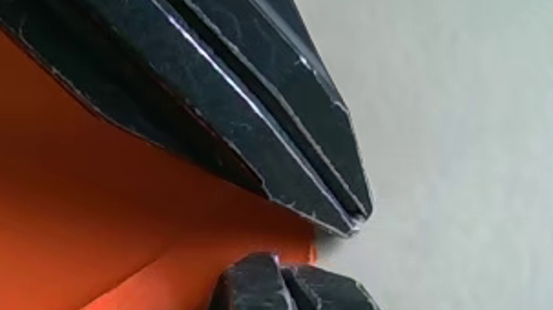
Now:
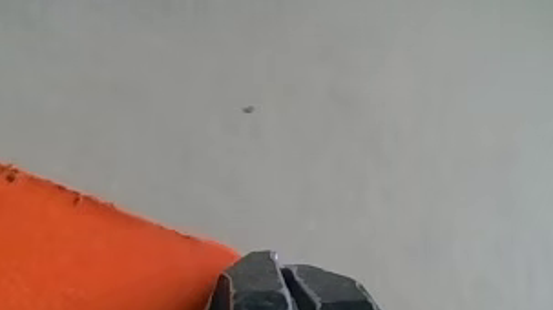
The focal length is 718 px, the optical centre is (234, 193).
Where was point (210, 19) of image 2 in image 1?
out of view
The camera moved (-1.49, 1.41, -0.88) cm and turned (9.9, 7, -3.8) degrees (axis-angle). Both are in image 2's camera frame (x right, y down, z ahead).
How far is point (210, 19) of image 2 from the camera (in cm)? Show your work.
Same point in image 1: out of view, so can't triangulate
Depth ≈ 14.2 cm
